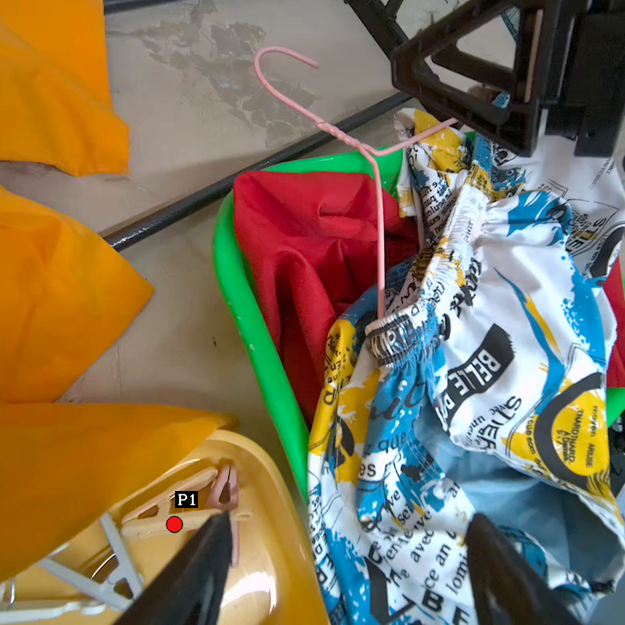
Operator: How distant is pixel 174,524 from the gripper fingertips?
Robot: I estimate 0.182m.
